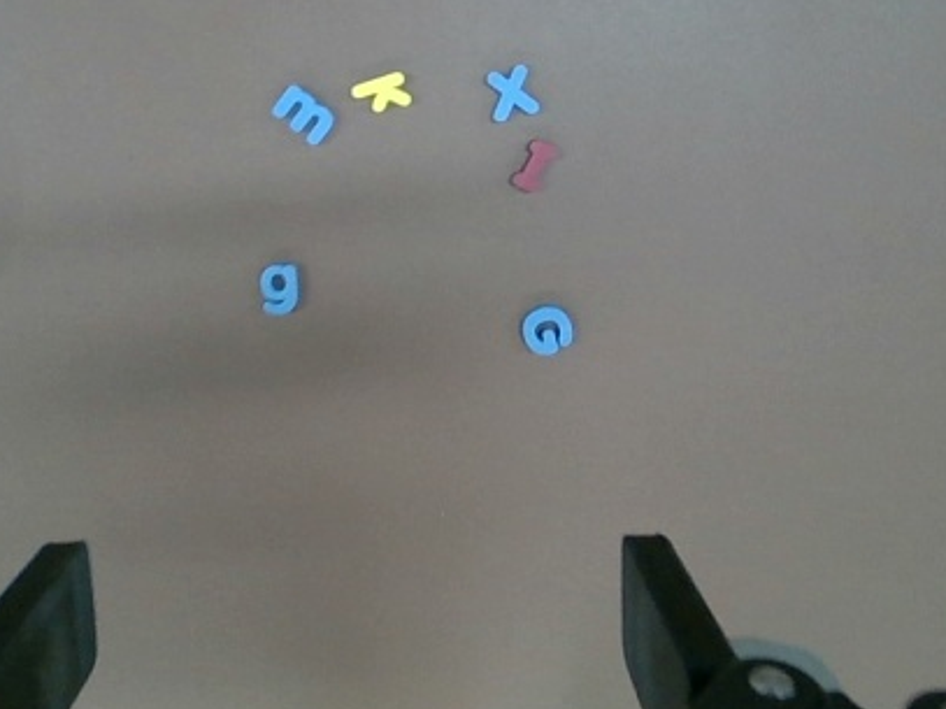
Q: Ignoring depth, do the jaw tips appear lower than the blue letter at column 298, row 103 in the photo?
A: yes
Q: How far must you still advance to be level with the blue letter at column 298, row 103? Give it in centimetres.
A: 42.2 cm
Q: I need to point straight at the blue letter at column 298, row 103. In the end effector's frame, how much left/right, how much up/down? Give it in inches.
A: left: 2.4 in and up: 3.4 in
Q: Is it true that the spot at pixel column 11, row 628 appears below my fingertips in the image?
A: yes
